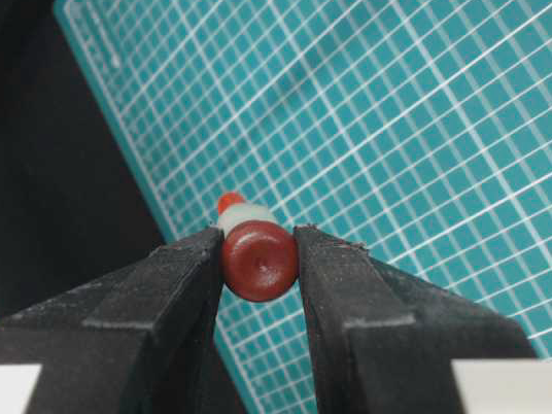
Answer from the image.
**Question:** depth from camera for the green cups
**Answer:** This photo doesn't show any green cups.

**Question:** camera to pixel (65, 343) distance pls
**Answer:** That's 7.6cm.

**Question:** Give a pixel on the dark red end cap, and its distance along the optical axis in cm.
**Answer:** (259, 261), 14.8cm

